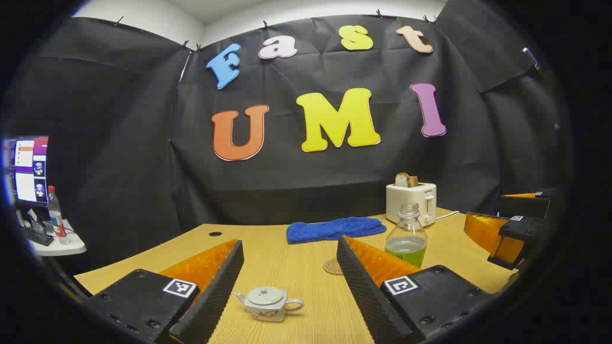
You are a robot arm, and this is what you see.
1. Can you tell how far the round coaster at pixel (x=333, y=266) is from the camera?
Roughly 373 mm from the viewpoint.
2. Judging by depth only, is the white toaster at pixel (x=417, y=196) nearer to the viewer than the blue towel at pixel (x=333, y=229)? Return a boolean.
True
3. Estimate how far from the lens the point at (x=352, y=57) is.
Somewhere near 744 mm.
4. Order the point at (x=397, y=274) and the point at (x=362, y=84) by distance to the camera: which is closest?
The point at (x=397, y=274) is closer to the camera.
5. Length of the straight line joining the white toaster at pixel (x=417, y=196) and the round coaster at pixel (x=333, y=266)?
Around 338 mm, point to point.
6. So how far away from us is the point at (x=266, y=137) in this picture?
Roughly 792 mm from the viewpoint.
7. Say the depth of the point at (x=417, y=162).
Roughly 691 mm from the viewpoint.
